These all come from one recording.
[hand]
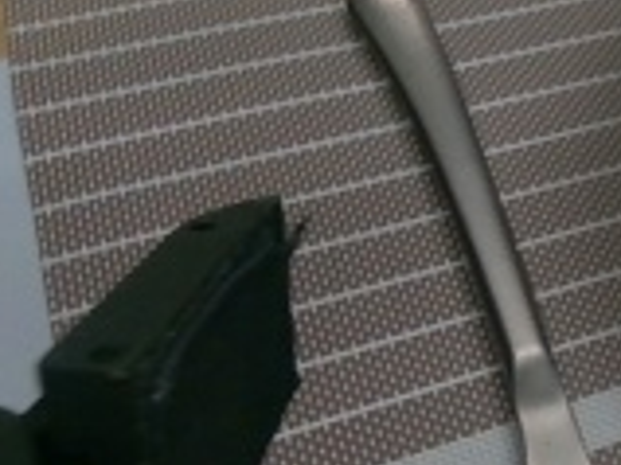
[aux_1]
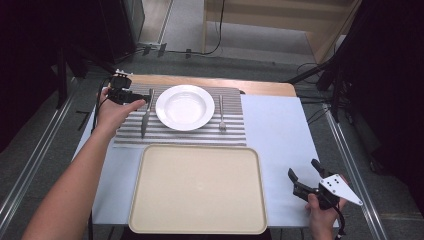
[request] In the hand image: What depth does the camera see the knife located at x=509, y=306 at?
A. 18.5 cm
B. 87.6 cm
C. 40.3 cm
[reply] A
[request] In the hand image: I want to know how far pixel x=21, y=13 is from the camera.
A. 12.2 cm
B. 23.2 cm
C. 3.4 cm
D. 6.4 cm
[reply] B
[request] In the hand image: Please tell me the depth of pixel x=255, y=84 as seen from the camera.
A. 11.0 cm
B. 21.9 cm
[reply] B
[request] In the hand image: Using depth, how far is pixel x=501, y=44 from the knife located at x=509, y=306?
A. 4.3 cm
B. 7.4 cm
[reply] B
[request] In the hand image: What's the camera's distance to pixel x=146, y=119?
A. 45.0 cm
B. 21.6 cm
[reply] B
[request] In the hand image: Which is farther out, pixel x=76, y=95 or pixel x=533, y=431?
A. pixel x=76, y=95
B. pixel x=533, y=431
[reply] A
